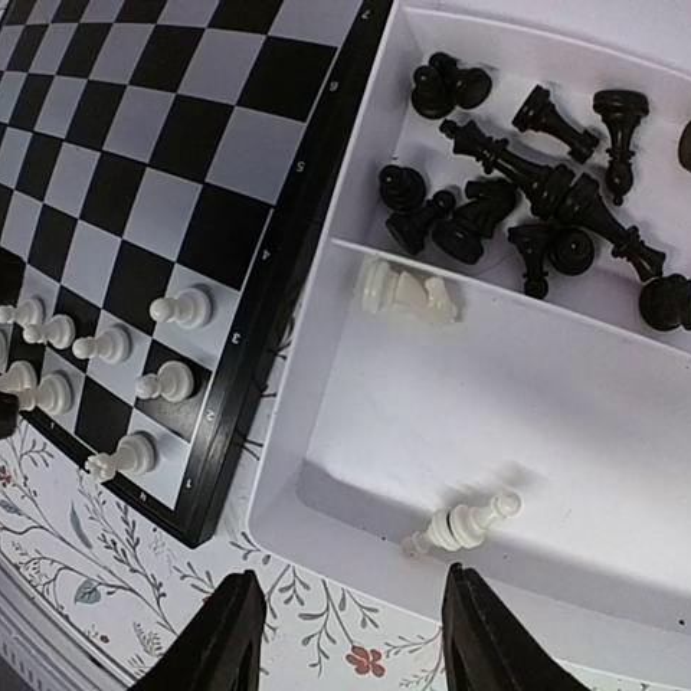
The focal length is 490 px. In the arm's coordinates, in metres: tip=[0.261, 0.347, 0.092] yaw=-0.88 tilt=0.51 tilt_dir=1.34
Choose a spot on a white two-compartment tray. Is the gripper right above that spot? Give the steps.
White two-compartment tray: at (647, 445)
Where the gripper would land: (422, 479)
Offset right in the image ≈ 0.080 m
Offset up in the image ≈ 0.013 m
Image right, in the arm's axes = (cos(yaw), sin(yaw)) = (cos(-0.88), sin(-0.88)) = (0.637, -0.771)
Image up, in the arm's axes = (-sin(yaw), cos(yaw)) = (0.771, 0.637)
Move = offset right × image right + offset up × image up = 0.080 × (0.637, -0.771) + 0.013 × (0.771, 0.637) = (0.061, -0.053) m
Target = tip + move = (0.261, 0.347) + (0.061, -0.053) = (0.322, 0.294) m
Distance to move = √(0.061² + (-0.053)²) = 0.081 m
Lined up (within 0.02 m)? 0.081 ≥ 0.02, so no
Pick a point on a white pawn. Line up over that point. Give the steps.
White pawn: at (173, 382)
Where the gripper would land: (422, 479)
Offset right in the image ≈ -0.087 m
Offset up in the image ≈ 0.037 m
Image right, in the arm's axes = (cos(yaw), sin(yaw)) = (cos(-0.88), sin(-0.88)) = (0.637, -0.771)
Image up, in the arm's axes = (-sin(yaw), cos(yaw)) = (0.771, 0.637)
Move = offset right × image right + offset up × image up = -0.087 × (0.637, -0.771) + 0.037 × (0.771, 0.637) = (-0.027, 0.091) m
Target = tip + move = (0.261, 0.347) + (-0.027, 0.091) = (0.234, 0.438) m
Distance to move = √((-0.027)² + 0.091²) = 0.095 m
Lined up already (within 0.02 m)? 0.095 ≥ 0.02, so no
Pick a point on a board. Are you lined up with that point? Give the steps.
Board: at (150, 147)
Where the gripper would land: (422, 479)
Offset right in the image ≈ -0.104 m
Offset up in the image ≈ 0.131 m
Image right, in the arm's axes = (cos(yaw), sin(yaw)) = (cos(-0.88), sin(-0.88)) = (0.637, -0.771)
Image up, in the arm's axes = (-sin(yaw), cos(yaw)) = (0.771, 0.637)
Move = offset right × image right + offset up × image up = -0.104 × (0.637, -0.771) + 0.131 × (0.771, 0.637) = (0.035, 0.164) m
Target = tip + move = (0.261, 0.347) + (0.035, 0.164) = (0.296, 0.511) m
Distance to move = √(0.035² + 0.164²) = 0.168 m
Lined up (within 0.02 m)? 0.168 ≥ 0.02, so no
